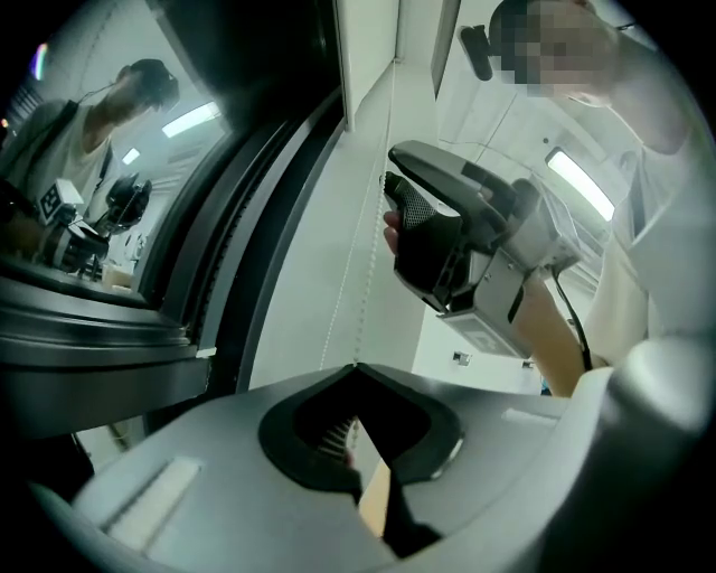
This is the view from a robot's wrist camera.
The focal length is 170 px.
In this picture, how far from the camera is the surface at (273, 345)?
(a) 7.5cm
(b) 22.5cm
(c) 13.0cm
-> (b) 22.5cm
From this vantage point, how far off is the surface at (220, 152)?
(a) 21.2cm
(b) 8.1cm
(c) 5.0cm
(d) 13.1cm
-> (a) 21.2cm
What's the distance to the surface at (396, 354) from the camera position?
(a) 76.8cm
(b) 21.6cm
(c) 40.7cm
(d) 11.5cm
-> (b) 21.6cm
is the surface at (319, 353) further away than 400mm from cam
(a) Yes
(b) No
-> (b) No
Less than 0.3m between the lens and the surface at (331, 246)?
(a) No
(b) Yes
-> (b) Yes
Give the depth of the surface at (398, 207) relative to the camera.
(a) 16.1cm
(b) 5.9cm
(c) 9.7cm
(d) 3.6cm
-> (a) 16.1cm
